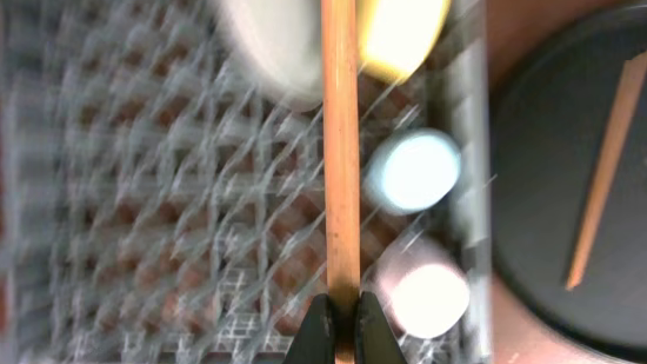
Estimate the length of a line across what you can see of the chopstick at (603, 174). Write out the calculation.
Physical size ≈ 24.5 cm
Opposite edges: (569, 290), (639, 54)
Size in the image = √((639 − 569)² + (290 − 54)²) = 246 px
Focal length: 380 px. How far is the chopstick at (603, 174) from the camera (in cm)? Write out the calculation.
Distance from the camera = focal length × physical size / size in the image = 380 × 24.5 / 246 = 37.8 cm
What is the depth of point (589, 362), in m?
0.389
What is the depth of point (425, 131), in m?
0.305
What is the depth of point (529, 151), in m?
0.389
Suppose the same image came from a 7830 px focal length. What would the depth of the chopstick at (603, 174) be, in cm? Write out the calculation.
Distance from the camera = focal length × physical size / size in the image = 7830 × 24.5 / 246 = 779.8 cm
